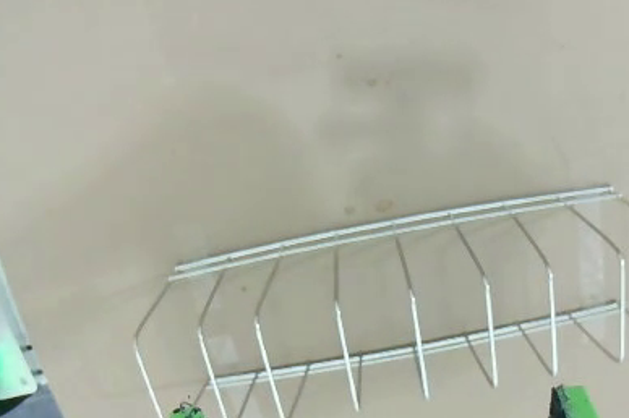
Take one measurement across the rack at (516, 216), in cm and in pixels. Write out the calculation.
True span ≈ 12.7 cm
Edges: (392, 218), (424, 397)
Span in the image = √((424 - 392)² + (397 - 218)²) = 182 px
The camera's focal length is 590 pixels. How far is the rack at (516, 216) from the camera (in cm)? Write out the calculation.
Depth = focal length × true span / span in the image = 590 × 12.7 / 182 = 41.2 cm
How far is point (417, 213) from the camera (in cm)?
37.6
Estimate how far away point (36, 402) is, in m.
1.394
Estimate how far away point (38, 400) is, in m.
1.392
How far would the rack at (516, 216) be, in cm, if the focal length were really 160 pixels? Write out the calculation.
Depth = focal length × true span / span in the image = 160 × 12.7 / 182 = 11.2 cm
